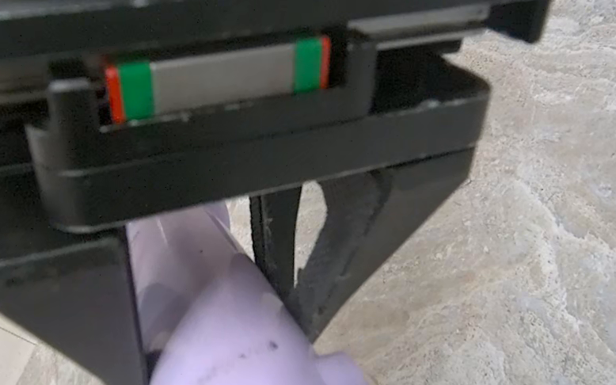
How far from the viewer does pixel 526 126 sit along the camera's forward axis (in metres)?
0.329

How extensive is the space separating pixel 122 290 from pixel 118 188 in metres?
0.021

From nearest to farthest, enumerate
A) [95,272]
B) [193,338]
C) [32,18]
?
[32,18]
[95,272]
[193,338]

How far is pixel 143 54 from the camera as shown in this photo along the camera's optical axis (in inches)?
2.55

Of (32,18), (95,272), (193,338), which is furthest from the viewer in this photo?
(193,338)

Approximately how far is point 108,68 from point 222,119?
1.7 centimetres

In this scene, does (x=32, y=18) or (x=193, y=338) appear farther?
(x=193, y=338)

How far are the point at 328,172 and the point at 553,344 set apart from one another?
0.216 m

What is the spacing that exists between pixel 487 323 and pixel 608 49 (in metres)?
0.164

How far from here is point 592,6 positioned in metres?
0.344

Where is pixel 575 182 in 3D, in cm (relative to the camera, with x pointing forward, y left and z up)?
(29.5, -13.5, 0.6)

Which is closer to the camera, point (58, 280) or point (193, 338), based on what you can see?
point (58, 280)

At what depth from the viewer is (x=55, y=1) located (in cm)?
5.6

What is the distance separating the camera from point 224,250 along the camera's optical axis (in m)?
0.133

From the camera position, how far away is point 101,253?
75 mm

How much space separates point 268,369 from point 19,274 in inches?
2.03

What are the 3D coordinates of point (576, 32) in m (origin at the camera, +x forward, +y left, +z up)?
(0.342, -0.160, 0.092)

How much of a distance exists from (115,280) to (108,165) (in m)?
0.021

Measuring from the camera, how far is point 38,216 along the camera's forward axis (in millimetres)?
75

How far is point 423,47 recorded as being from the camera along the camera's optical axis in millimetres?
95

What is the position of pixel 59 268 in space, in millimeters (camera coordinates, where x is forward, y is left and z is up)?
(73, 36, -10)

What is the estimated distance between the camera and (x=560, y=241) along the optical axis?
28.3 cm
